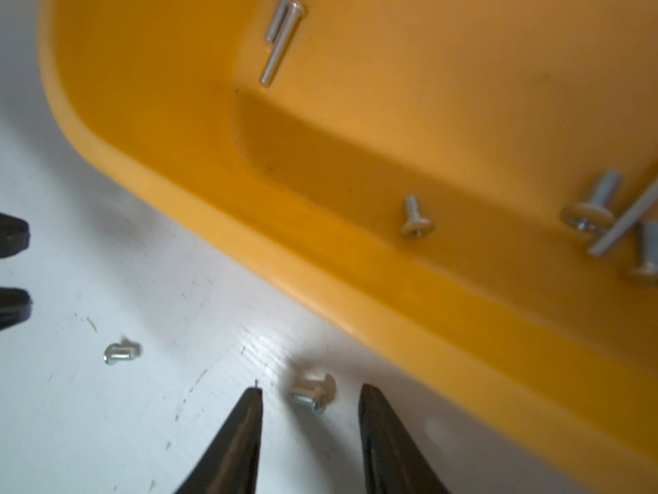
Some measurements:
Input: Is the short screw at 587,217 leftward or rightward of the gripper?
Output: Right.
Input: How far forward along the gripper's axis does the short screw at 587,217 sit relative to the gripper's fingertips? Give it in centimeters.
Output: 1.2 centimeters.
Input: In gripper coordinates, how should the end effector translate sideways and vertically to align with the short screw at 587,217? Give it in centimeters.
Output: 8.0 centimeters to the right, then 6.0 centimeters up.
